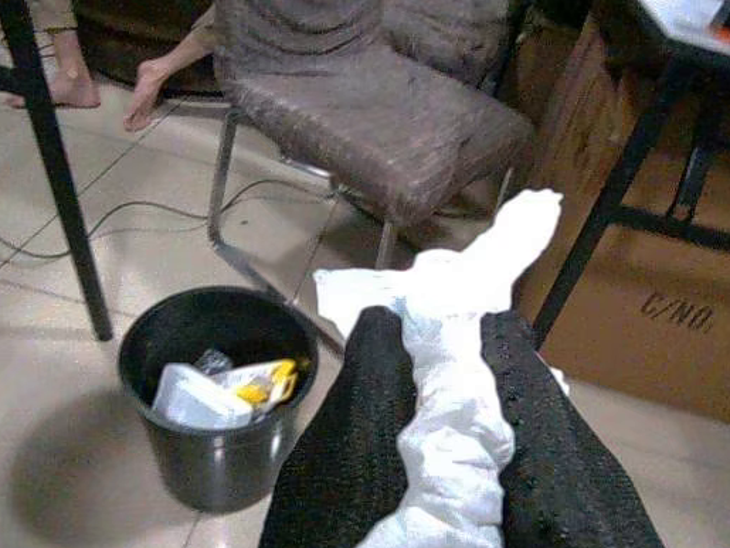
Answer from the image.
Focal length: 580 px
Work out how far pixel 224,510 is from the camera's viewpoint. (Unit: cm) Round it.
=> It's about 84 centimeters away.
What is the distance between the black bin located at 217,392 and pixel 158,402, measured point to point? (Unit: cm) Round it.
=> Close to 9 centimeters.
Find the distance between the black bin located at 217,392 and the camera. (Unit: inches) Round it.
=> 31 inches.
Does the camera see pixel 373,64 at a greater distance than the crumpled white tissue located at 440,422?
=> Yes
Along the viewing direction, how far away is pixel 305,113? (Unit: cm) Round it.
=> Maybe 89 centimeters.
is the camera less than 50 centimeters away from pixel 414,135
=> No
